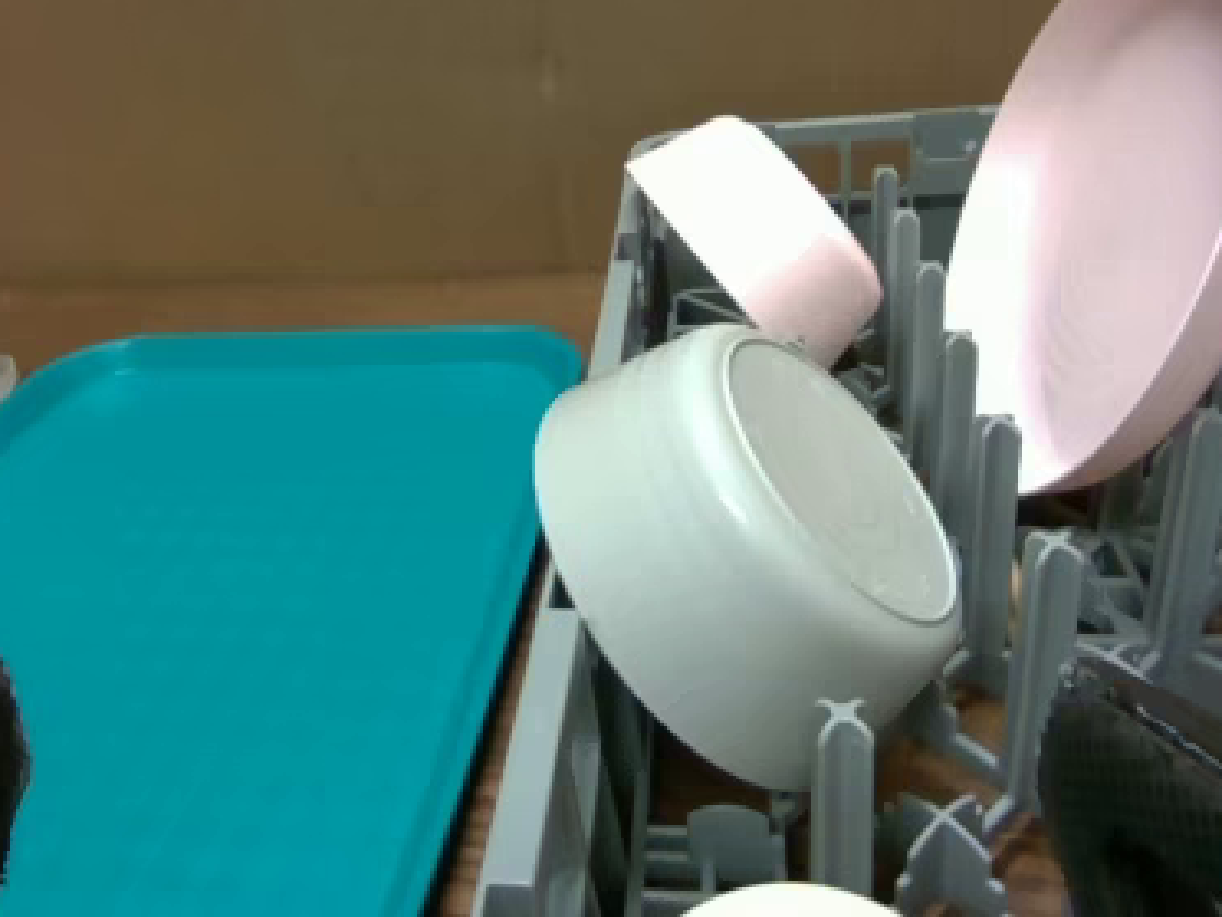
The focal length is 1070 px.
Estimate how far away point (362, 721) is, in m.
0.34
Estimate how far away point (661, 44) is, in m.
0.58
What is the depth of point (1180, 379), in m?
0.26
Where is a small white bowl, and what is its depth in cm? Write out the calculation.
Position in the image: (750, 550)
Edges: (612, 373), (882, 721)
Apparent size = sqrt((882 - 612)**2 + (721 - 373)**2) = 440 px
Actual size ~ 9.8 cm
Distance from the camera = focal length * actual size / apparent size = 1070 * 9.8 / 440 = 23.8 cm
